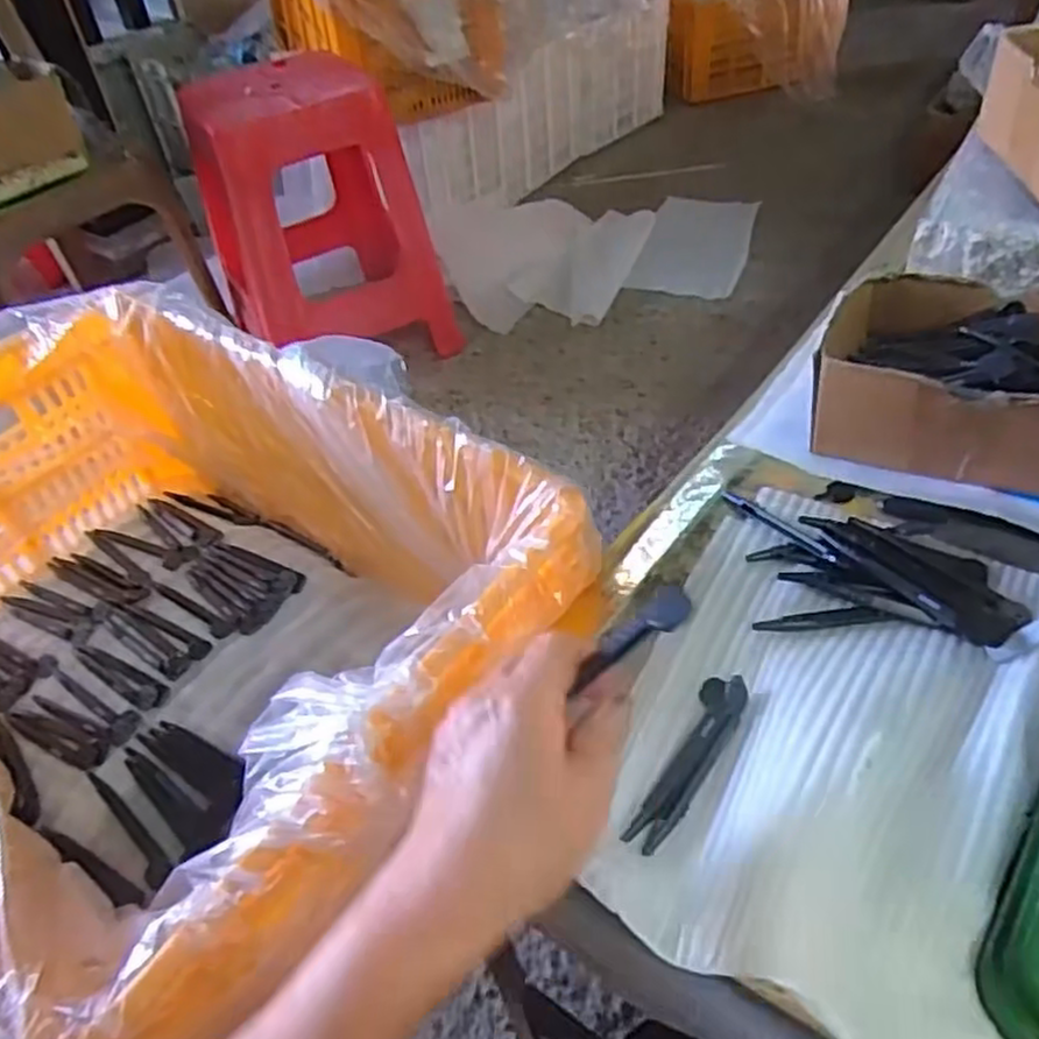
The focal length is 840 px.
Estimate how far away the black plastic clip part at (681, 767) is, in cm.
38.6
